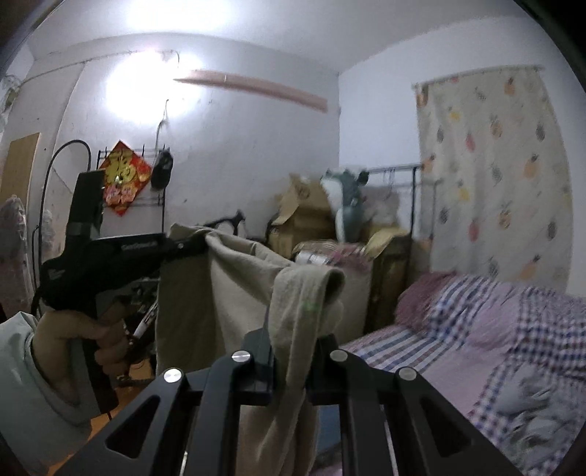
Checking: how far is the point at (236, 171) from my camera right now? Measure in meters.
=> 1.72 m.
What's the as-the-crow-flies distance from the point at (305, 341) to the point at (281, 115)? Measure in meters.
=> 2.19 m.
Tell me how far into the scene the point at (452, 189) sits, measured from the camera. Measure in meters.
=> 1.18 m.
